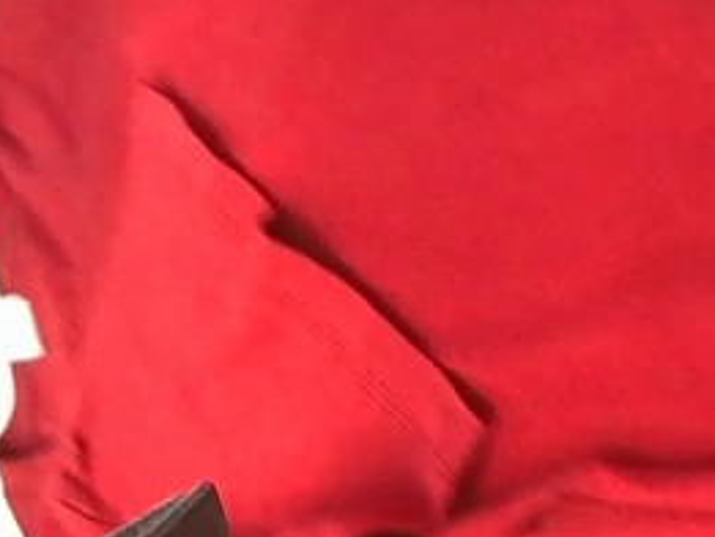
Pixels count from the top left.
Comparing how far the spot at (204, 127) and the spot at (505, 508) are from the camera, the nearer is the spot at (505, 508).
Measured from the camera, the spot at (308, 184) is 343 millimetres away.
The z-distance from the camera to the spot at (234, 26) is 361 millimetres.
The spot at (332, 300) has a depth from the camera of 341 millimetres.
